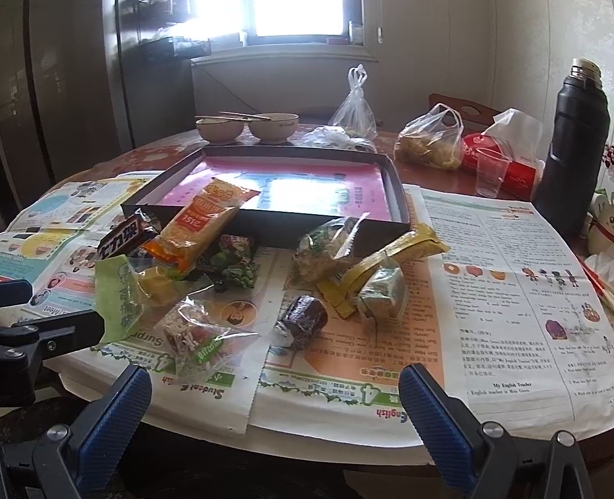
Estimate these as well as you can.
Measure how much further back the surface at (187, 71) is relative to the surface at (204, 287). (in millimetres) Roughly is fine. Answer in JSON.
=> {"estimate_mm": 1023}
How far away from the viewer does the surface at (97, 231) sit, in millimetres? Roughly is fine. Answer in JSON.
=> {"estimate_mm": 317}
Find the distance between the surface at (245, 373) and the camera. (in millimetres) Roughly is fine. Answer in JSON.
=> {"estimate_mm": 172}
Work out how far the surface at (209, 340) is from the camera's viewpoint. (in millimetres) Roughly is fine. Answer in JSON.
=> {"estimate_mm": 156}
Compute the norm of the vector from the surface at (209, 340) to the surface at (187, 71). (in millimetres) Roughly is fine. Answer in JSON.
=> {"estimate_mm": 1522}
Relative to the camera, is the surface at (53, 348) nearer than the surface at (387, 43)? Answer in JSON.
=> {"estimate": true}
What's the 3D distance the surface at (53, 348) to the surface at (97, 231), in millimetres? Roughly is fine. Answer in JSON.
=> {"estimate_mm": 283}
